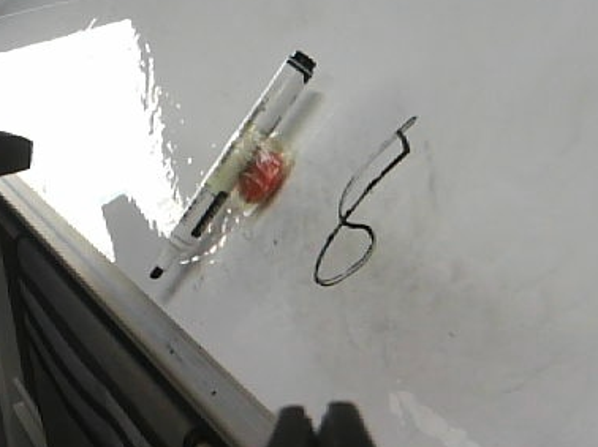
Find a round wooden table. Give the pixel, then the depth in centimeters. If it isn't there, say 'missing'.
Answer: missing
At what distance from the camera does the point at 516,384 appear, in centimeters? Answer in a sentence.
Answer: From the viewpoint of this photo, the point at 516,384 is 26.0 centimeters away.
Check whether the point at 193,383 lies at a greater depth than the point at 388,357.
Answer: Yes.
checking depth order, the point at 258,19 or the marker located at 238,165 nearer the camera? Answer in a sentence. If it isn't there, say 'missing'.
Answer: Between the point at 258,19 and the marker located at 238,165, the one that comes first in depth is the marker located at 238,165.
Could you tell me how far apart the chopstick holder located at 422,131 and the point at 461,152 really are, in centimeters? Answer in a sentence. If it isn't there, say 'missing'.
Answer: missing
